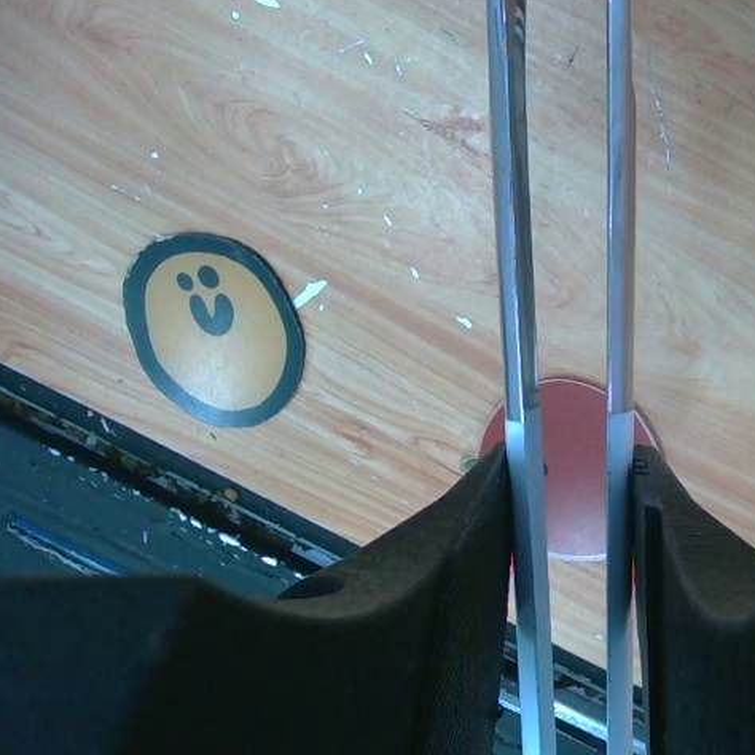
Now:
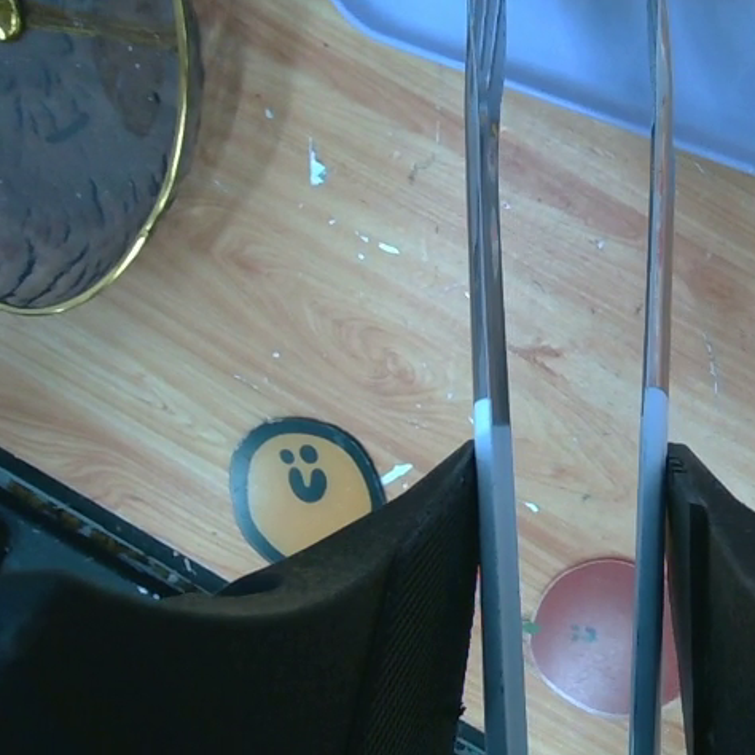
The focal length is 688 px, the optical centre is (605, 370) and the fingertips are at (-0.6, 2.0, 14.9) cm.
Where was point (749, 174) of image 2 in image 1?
out of view
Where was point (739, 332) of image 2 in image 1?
[693, 80]
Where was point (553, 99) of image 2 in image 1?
out of view
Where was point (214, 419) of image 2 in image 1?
[96, 243]
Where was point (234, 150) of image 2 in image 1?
out of view
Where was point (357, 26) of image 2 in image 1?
out of view
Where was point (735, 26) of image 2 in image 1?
out of view
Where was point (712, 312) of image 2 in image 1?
[661, 56]
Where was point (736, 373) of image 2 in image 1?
[691, 135]
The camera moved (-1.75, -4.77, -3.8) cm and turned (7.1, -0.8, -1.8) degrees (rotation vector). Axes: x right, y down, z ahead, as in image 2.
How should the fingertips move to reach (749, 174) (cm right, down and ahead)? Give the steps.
Same point in image 1: out of view, so can't triangulate
Depth ≈ 22.7 cm
Right of the camera = (x - centre x) * depth / focal length = (749 - 605) * 22.7 / 688 = 4.8 cm
Down from the camera = (y - centre y) * depth / focal length = (174 - 370) * 22.7 / 688 = -6.5 cm
From the fingertips = (right, down, depth) - fingertips = (4.8, -6.5, 22.7) - (-0.6, 2.0, 14.9) = (5.4, -8.5, 7.8) cm
Between the fingers? no
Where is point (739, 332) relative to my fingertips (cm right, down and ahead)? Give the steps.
Same point in image 1: (693, 80)
Lens distortion: small
Corrected for the turn = (693, 80) rotated by (-7.1, 0.8, 1.8) degrees = (706, 178)
Disparity in y = 178 - 332 = -154 px
Pixels from centre = 178 - 370 = -192 px
Depth = (focal length * move down - pixels from centre * move ahead) / disparity = (688 * (-4.77) - (-192) * (-3.8)) / (-154) = (-3281.76 - 729.6) / (-154) = -4011.36 / (-154) = 26.0 cm
Right of the camera = (x - centre x) * depth / focal length = (739 - 605) * 26.0 / 688 = 5.1 cm
Down from the camera = (y - centre y) * depth / focal length = (332 - 370) * 26.0 / 688 = -1.4 cm
From the fingertips = (right, down, depth) - fingertips = (5.1, -1.4, 26.0) - (-0.6, 2.0, 14.9) = (5.7, -3.4, 11.1) cm
Between the fingers? no
